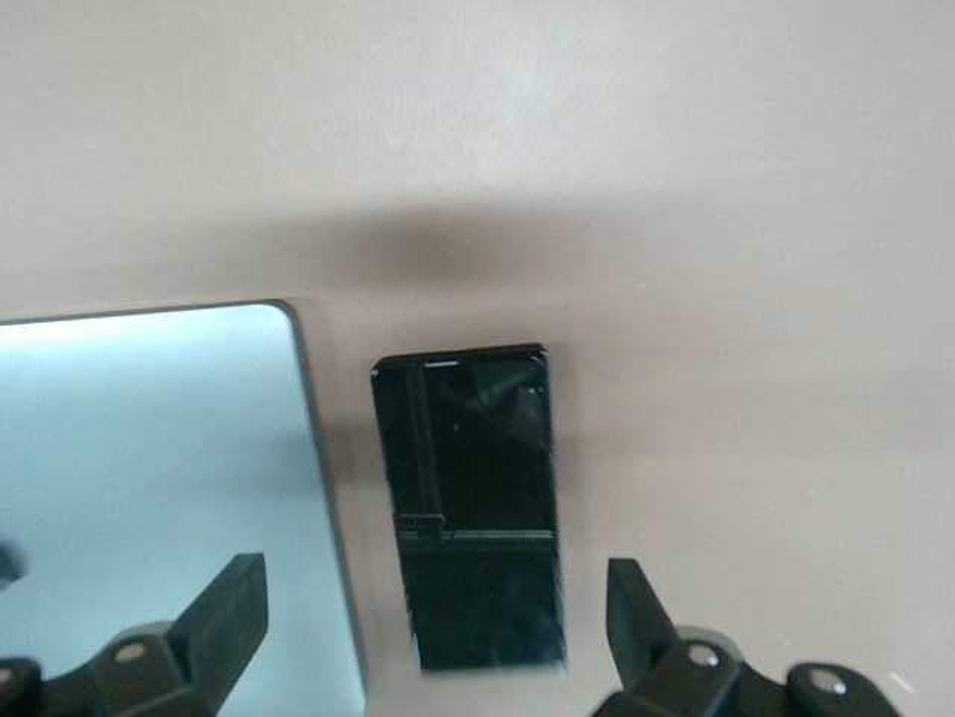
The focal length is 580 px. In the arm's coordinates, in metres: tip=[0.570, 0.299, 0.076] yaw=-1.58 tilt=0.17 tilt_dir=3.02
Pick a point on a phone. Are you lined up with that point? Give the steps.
Phone: at (472, 502)
Going straight down, the gripper lands at: (455, 462)
Error right in the picture ≈ 0.006 m
Error up in the picture ≈ -0.019 m
Picture right, in the arm's axes = (cos(yaw), sin(yaw)) = (cos(-1.58), sin(-1.58)) = (-0.009, -1.000)
Picture up, in the arm's axes = (-sin(yaw), cos(yaw)) = (1.000, -0.009)
Move = error right * picture right + error up * picture up = 0.006 * (-0.009, -1.000) + (-0.019) * (1.000, -0.009) = (-0.019, -0.006) m
Goal = tip + move = (0.570, 0.299) + (-0.019, -0.006) = (0.551, 0.293) m
Length of the move = sqrt((-0.019)^2 + (-0.006)^2) = 0.01992 m
Lined up (within 0.02 m)? 0.01992 < 0.02, so yes
